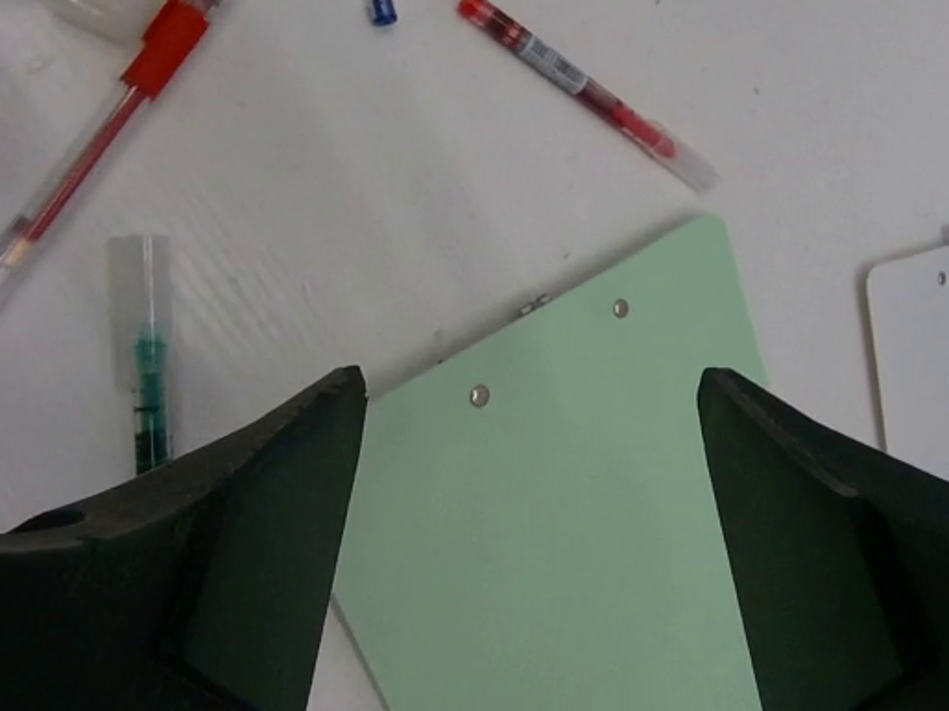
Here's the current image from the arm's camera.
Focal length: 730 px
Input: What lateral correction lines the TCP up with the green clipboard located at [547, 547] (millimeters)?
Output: 5 millimeters right, more or less.
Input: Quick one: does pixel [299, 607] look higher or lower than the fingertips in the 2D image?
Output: In the 2D image, pixel [299, 607] appears lower than the fingertips.
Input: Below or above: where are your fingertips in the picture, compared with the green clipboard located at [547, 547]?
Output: The fingertips appear above the green clipboard located at [547, 547] in the picture.
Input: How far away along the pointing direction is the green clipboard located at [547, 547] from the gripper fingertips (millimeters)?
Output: Around 26 millimeters to go.
